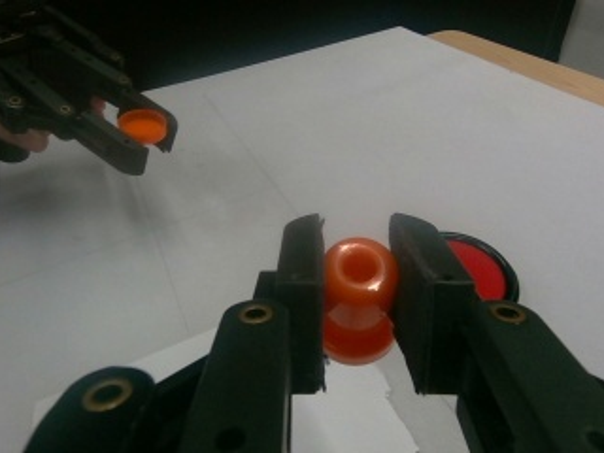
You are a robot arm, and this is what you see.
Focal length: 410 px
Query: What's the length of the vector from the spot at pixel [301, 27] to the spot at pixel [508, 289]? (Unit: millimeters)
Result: ~547 mm
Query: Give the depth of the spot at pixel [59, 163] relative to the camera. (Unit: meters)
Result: ~0.371 m
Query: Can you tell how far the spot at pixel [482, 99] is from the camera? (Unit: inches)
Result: ~15.2 in
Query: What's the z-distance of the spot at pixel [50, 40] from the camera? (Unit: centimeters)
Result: ~24.6 cm
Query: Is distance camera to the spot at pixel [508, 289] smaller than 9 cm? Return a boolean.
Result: False
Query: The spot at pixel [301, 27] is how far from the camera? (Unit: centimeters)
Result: ~62.3 cm
